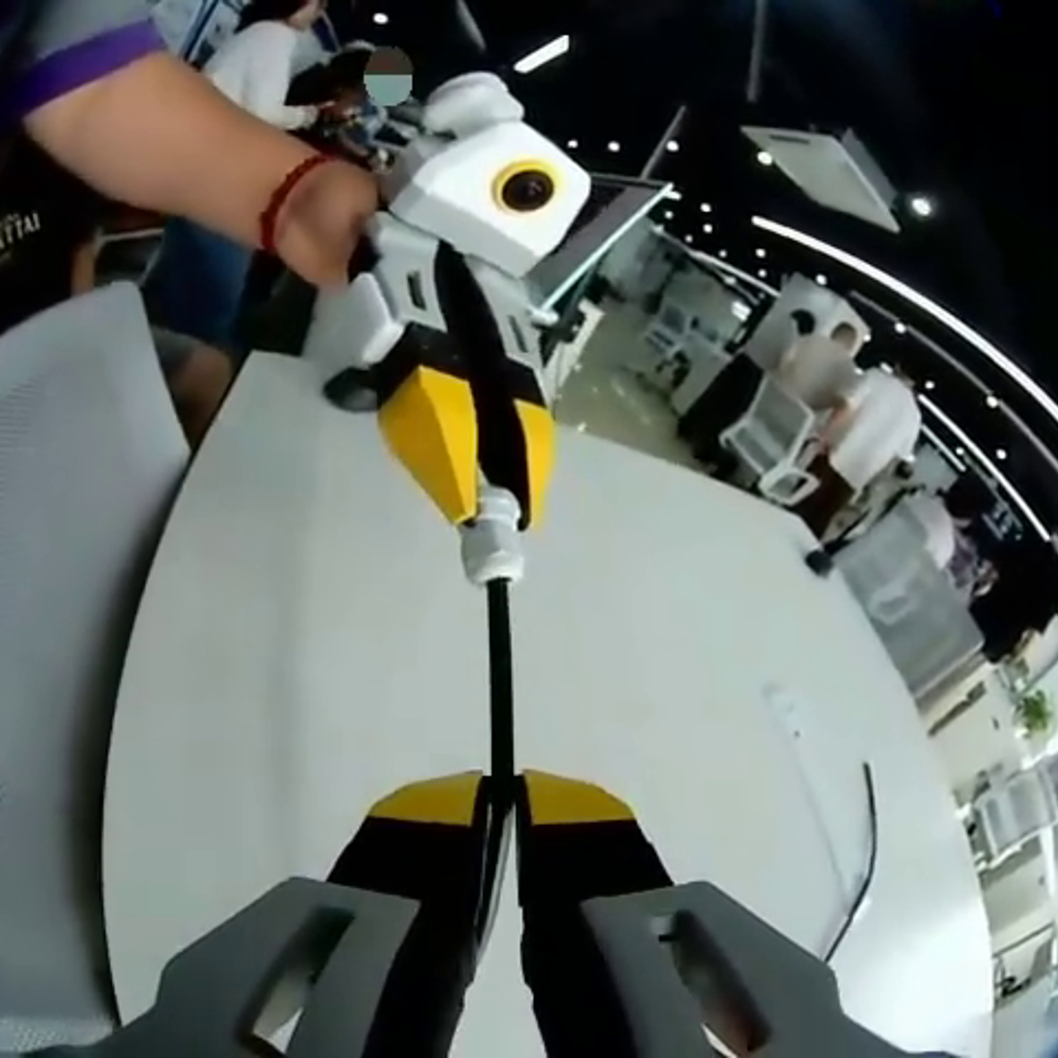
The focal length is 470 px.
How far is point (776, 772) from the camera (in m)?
0.35
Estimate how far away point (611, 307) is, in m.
4.57
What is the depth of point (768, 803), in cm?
32.2
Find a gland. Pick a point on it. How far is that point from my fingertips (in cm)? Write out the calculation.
Where the fingertips would meet: pixel (500, 762), depth ~ 12.5 cm
Gland: pixel (492, 545), depth ~ 13.9 cm
Forward = object depth - fingertip depth = 13.9 - 12.5 = 1.4 cm
Right of the fingertips ~ -0.2 cm
Down from the fingertips ~ -6.3 cm
Straight-line distance = sqrt(forward**2 + right**2 + down**2) = sqrt(1.4**2 + (-0.2)**2 + (-6.3)**2) = 6.5 cm
